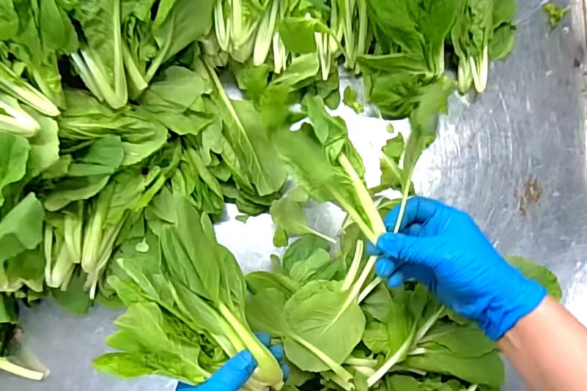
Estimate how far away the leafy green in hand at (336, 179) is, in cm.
39.3
